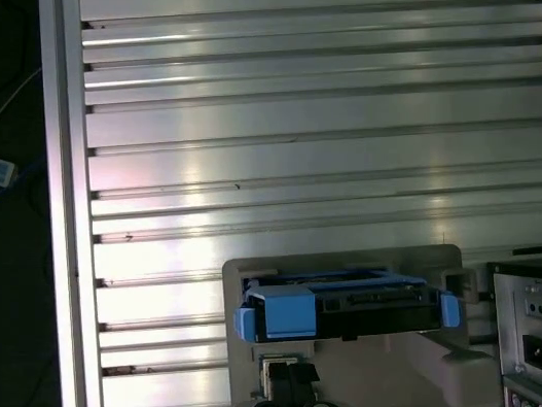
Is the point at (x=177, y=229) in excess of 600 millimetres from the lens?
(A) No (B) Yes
A
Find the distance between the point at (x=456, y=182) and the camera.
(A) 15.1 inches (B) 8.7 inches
A
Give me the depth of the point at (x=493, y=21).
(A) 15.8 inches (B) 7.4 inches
A
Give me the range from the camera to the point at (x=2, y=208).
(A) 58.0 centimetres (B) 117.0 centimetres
B
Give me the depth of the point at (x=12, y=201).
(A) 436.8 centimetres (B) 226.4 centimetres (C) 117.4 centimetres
C
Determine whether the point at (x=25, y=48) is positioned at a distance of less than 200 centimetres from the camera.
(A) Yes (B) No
A
